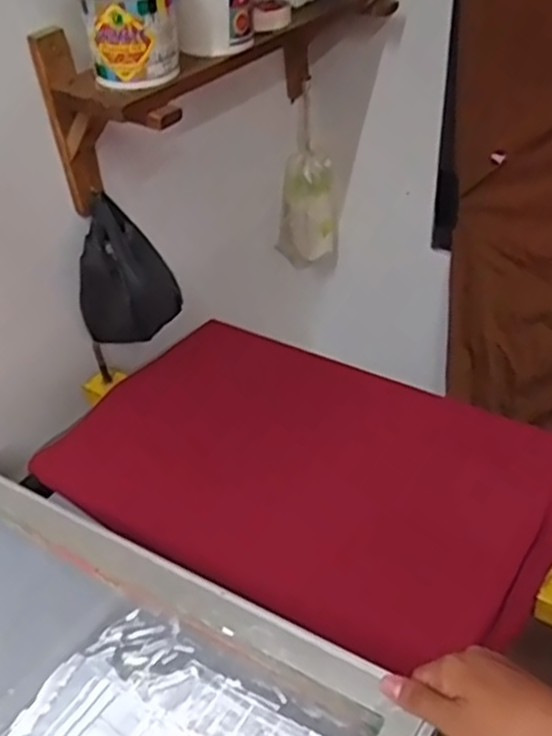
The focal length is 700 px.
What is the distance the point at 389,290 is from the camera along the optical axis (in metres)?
1.55

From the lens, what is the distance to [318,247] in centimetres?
152.3

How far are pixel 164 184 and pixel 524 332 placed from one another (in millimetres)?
791

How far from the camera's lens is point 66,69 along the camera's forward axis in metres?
0.95

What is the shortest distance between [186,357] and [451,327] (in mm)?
662

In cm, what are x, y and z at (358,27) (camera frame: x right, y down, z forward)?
(13.8, -57.3, 120.2)

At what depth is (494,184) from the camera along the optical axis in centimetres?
128.7

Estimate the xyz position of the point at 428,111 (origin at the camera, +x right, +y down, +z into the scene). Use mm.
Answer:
(259, -436, 1216)

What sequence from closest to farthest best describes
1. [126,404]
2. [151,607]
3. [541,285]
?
[151,607] < [126,404] < [541,285]

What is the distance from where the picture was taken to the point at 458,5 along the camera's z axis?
1.14 meters

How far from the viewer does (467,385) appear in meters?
1.52

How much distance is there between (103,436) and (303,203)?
70.6 centimetres

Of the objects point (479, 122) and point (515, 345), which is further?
point (515, 345)

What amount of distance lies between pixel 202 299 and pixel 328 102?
51.4 centimetres

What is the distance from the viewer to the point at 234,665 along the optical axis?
2.092 ft

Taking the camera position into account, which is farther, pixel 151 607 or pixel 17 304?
pixel 17 304

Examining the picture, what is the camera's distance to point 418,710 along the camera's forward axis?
1.776ft

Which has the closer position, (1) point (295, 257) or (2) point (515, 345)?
(2) point (515, 345)

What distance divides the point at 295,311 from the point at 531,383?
1.789ft

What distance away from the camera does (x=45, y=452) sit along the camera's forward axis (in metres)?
0.98

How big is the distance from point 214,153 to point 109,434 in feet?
2.31

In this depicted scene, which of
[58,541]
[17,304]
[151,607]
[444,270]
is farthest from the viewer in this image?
[444,270]

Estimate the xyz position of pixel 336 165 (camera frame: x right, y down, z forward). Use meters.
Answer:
(0.120, -0.404, 1.419)
